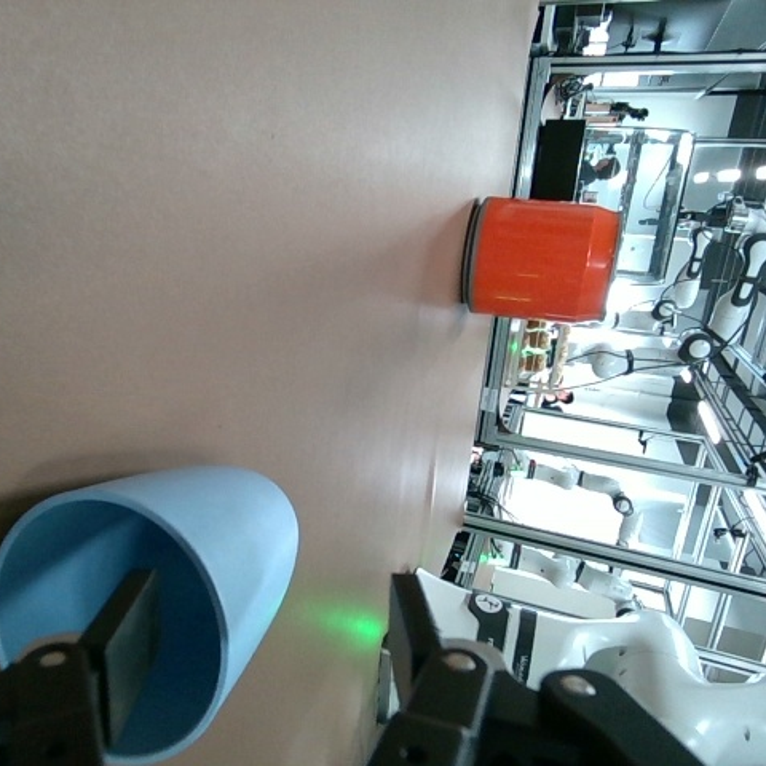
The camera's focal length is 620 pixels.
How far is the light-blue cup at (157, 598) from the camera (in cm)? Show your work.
True size: about 7.8 cm
Endpoints: (25, 516), (251, 657)
Apparent size = sqrt((251 - 25)^2 + (657 - 516)^2) = 266 px
Depth = focal length * true size / apparent size = 620 * 7.8 / 266 = 18.2 cm
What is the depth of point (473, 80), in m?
0.776
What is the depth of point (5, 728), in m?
0.104
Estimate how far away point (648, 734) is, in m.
0.096
